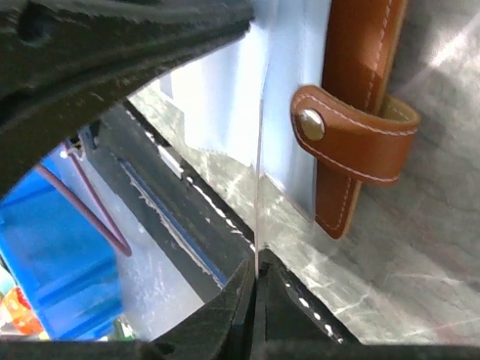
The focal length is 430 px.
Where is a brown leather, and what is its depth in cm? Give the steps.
Location: (364, 144)
Edge pixels: (293, 127), (409, 144)
Apparent size = sqrt((409 - 293)**2 + (144 - 127)**2) = 117 px
Physical size ~ 3.5 cm
Depth = focal length * physical size / apparent size = 430 * 3.5 / 117 = 12.9 cm
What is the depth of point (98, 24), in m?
0.095
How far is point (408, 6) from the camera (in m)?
0.116
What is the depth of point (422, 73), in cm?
12.1
